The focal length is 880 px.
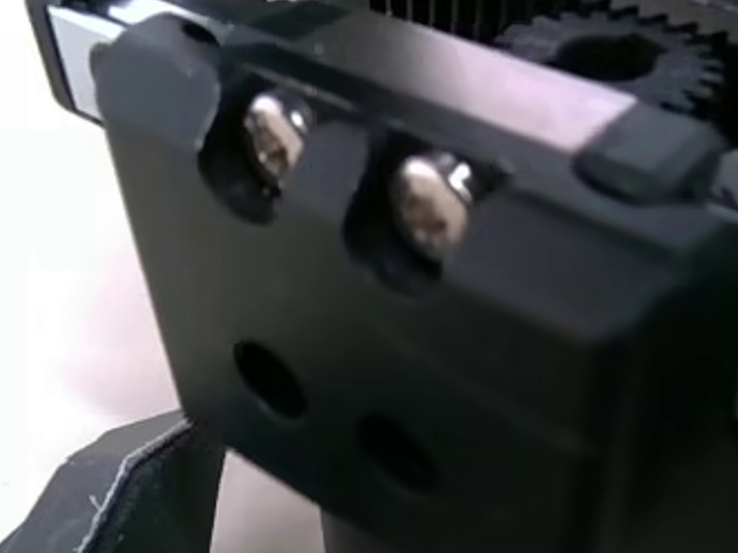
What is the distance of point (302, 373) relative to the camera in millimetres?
59

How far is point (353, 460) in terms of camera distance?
60mm

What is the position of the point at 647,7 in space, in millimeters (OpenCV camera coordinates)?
(21, -21, 68)

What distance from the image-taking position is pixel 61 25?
70 millimetres

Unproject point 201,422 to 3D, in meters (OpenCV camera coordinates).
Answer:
(-0.013, 0.012, 0.071)

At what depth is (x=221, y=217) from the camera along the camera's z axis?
0.06 m

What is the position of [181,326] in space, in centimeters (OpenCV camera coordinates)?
(-1.3, 0.4, 6.6)

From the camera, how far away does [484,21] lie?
0.07 m

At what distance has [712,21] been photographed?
0.07 m

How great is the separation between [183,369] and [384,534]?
20 millimetres

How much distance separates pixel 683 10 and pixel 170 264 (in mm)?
43

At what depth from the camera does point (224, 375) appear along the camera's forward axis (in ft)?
0.21

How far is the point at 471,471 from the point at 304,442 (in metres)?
0.01

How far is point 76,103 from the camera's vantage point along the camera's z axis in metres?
0.07

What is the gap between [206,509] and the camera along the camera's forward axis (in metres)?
0.09

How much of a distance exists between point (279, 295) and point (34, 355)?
0.267ft
